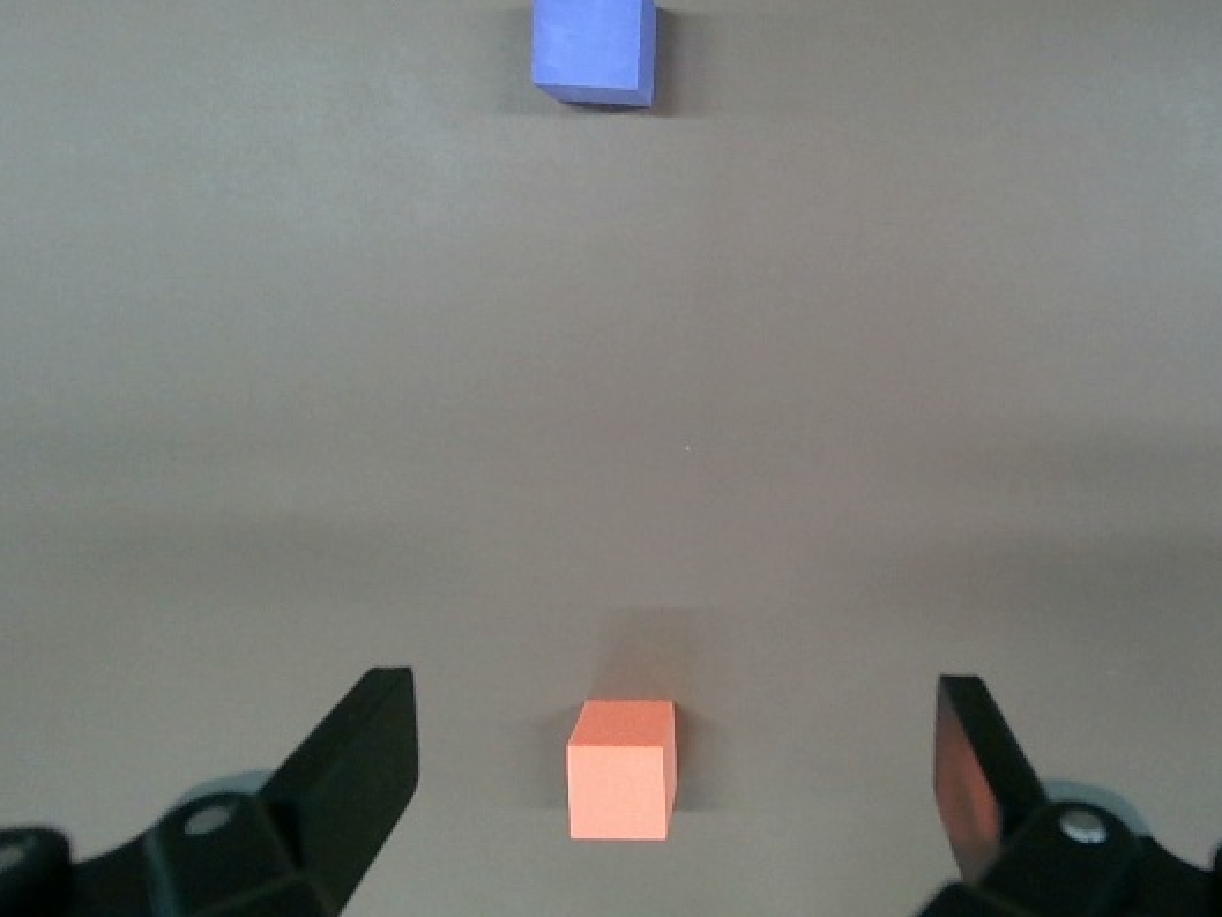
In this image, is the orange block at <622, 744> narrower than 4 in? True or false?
true
